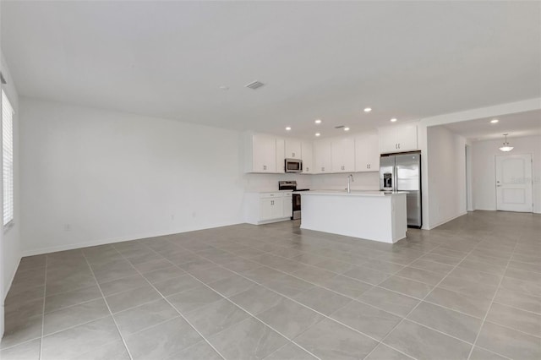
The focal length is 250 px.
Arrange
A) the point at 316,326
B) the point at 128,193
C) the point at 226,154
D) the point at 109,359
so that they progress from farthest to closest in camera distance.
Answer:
the point at 226,154 > the point at 128,193 > the point at 316,326 > the point at 109,359

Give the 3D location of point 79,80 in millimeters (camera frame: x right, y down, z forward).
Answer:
(-2616, -1357, 3428)

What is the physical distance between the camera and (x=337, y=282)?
110 inches

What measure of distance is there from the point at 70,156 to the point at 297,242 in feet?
14.2

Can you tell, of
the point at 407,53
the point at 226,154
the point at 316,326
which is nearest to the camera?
the point at 316,326

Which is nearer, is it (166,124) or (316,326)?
(316,326)

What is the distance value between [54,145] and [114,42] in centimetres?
289

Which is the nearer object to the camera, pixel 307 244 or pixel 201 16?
pixel 201 16

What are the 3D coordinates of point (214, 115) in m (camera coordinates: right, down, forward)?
(-1.18, -1.36, 5.26)

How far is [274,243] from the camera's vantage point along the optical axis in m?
4.59

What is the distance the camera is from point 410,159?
19.3 ft

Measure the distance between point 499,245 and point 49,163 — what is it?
25.3ft

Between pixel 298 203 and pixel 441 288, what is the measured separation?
204 inches

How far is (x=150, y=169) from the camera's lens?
5348mm

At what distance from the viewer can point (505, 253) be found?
375 cm

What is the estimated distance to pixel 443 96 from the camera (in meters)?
4.20

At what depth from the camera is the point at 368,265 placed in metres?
3.33

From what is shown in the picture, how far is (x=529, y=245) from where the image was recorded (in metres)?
4.20

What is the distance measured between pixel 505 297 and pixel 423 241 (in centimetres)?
226

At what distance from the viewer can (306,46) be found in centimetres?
260

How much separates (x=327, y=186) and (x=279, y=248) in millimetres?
4785

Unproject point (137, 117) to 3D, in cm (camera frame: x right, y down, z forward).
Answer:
(-274, -128, 516)

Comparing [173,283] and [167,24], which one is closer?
[167,24]
